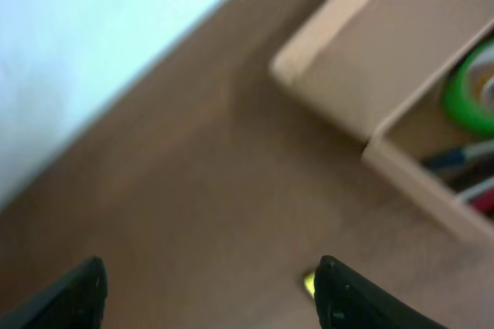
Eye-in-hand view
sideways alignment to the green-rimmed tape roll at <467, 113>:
10.7 inches to the right.
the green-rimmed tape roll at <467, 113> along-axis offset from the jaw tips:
9.3 inches.
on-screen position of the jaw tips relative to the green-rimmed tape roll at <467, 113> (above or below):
Below.
